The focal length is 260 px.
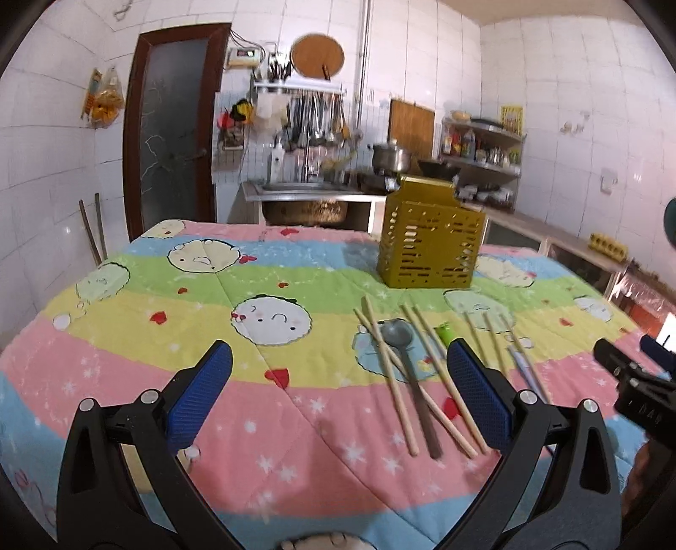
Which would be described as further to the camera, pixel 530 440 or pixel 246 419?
pixel 246 419

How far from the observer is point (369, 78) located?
149.2 centimetres

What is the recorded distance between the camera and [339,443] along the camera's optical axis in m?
0.158

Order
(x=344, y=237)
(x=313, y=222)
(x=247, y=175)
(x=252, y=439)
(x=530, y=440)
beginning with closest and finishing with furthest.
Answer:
(x=530, y=440), (x=252, y=439), (x=344, y=237), (x=313, y=222), (x=247, y=175)

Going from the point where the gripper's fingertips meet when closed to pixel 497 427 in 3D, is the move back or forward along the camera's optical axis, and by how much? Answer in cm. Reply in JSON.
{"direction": "back", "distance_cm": 7.2}

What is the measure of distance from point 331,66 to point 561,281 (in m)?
1.747

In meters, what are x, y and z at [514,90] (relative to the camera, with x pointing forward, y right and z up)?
(1.514, 1.576, 1.595)

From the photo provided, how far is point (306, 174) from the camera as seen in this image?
1.587 metres

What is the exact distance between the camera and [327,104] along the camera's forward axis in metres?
1.453

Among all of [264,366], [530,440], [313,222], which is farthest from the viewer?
[313,222]

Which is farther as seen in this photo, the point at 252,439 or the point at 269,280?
the point at 269,280

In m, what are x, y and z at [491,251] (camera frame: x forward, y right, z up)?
(0.562, 0.375, 0.043)

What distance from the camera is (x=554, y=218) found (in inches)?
59.15

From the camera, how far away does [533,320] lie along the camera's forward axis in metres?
0.311

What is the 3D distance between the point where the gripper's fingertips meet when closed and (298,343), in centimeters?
13.8

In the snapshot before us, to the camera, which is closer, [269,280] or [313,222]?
[269,280]

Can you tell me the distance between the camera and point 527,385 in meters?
0.201

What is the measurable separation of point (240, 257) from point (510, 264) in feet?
1.858

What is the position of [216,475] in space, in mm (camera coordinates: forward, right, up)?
(118, -81, -136)

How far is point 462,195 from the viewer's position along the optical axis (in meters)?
1.578

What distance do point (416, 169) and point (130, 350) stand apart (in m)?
1.889

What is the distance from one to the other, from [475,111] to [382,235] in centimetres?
244.3

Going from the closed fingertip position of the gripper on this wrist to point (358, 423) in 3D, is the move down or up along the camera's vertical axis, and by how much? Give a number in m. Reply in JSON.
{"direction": "down", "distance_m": 0.083}

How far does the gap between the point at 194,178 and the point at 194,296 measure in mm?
1438

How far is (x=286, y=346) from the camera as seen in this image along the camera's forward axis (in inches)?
9.90

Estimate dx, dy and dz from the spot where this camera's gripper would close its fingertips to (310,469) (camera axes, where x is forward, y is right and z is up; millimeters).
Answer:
(5, -18, -99)

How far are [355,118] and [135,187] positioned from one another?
60.51 inches
